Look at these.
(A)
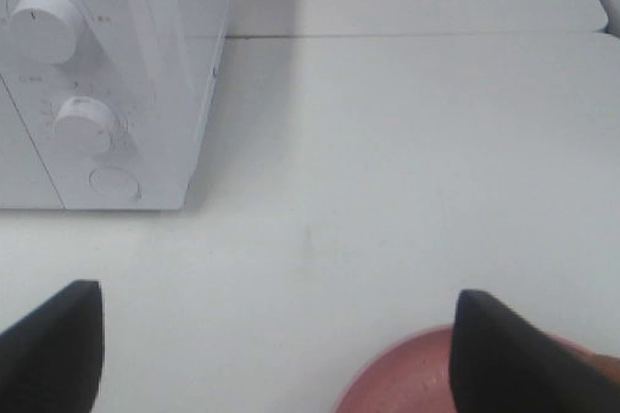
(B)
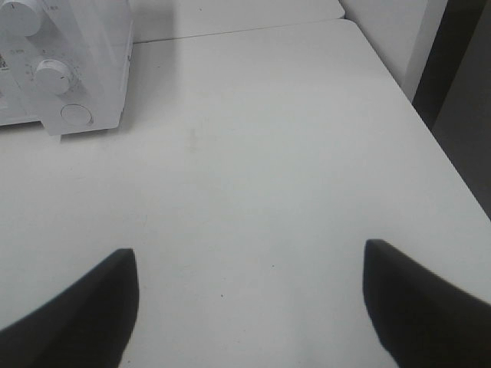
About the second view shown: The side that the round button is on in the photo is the left.
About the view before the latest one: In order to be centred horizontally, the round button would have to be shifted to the right.
